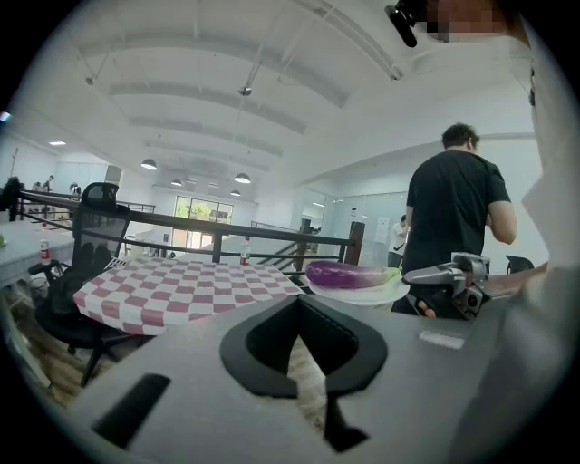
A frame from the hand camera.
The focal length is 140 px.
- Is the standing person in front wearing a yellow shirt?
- No, the person's shirt is black.
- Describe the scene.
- A wide fisheye view shows a bright, white-walled room with a checkered tablecloth on a table and a black office chair beside it. A purple eggplant-like object rests on a white plate near a metallic gripper or robotic hand. A person in a black T-shirt stands on the right, facing away.
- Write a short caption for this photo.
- A fisheye view of a bright workspace with a checkered table, an office chair and a person in black.
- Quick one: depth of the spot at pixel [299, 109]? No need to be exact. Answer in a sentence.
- The depth at the spot at pixel [299, 109] is 2.7 meters.
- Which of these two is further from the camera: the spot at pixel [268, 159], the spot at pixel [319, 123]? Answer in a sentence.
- Of the spot at pixel [268, 159] and the spot at pixel [319, 123], the more remote from the camera is the spot at pixel [268, 159].
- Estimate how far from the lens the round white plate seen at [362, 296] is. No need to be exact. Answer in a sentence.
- Along the camera's viewing axis, the round white plate seen at [362, 296] is 0.2 meters out.
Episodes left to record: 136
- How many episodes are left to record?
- 136 episodes
